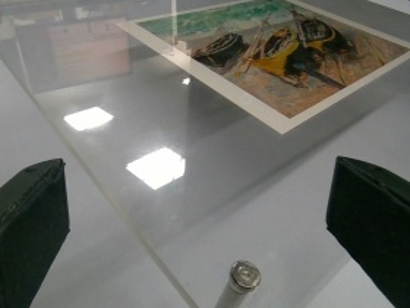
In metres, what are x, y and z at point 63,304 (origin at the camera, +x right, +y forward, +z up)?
(-0.057, 0.121, -0.061)

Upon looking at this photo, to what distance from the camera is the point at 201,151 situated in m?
0.192

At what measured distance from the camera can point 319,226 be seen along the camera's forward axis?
191mm

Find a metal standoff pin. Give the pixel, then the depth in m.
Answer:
(235, 289), 0.084 m

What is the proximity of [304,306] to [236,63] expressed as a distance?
129 millimetres

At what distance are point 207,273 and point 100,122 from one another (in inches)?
3.95

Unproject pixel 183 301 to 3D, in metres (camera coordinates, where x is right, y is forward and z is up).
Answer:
(-0.010, 0.139, -0.065)

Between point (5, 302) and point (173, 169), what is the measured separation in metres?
0.124

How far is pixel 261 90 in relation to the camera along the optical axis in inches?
6.44

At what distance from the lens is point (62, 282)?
4.91 inches

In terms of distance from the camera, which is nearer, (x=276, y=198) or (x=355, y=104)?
(x=276, y=198)

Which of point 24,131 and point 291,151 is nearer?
point 24,131

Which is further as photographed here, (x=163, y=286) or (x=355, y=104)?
(x=355, y=104)

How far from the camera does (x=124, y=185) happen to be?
16.1 centimetres

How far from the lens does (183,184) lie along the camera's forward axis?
0.174 metres

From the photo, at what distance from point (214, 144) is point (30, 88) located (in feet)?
0.379

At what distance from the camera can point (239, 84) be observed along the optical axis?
0.538ft

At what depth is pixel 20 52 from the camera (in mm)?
186
